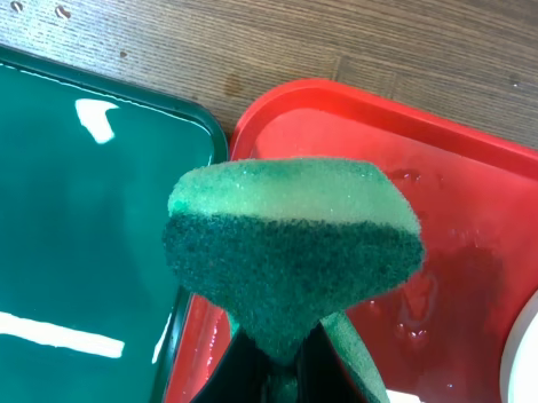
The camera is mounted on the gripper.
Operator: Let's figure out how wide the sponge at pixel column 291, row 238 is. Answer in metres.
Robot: 0.043m
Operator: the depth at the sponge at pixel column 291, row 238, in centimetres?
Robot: 6.6cm
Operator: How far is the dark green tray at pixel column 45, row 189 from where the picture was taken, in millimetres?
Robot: 202mm
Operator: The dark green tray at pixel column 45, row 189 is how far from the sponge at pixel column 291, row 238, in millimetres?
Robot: 190mm
